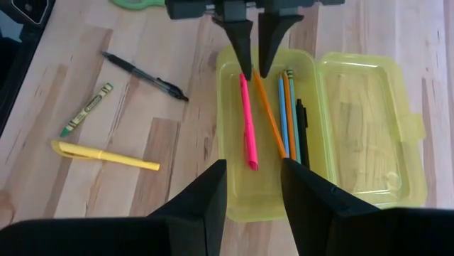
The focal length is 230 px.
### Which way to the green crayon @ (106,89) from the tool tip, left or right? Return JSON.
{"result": "left"}

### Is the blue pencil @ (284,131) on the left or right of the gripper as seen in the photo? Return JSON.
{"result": "right"}

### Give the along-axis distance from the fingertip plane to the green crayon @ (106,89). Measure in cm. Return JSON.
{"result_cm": 21.5}

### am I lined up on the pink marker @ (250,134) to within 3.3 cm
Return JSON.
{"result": false}

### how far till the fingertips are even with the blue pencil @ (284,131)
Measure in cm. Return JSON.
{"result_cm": 19.9}

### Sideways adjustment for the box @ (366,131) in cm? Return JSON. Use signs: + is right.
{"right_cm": 18.7}

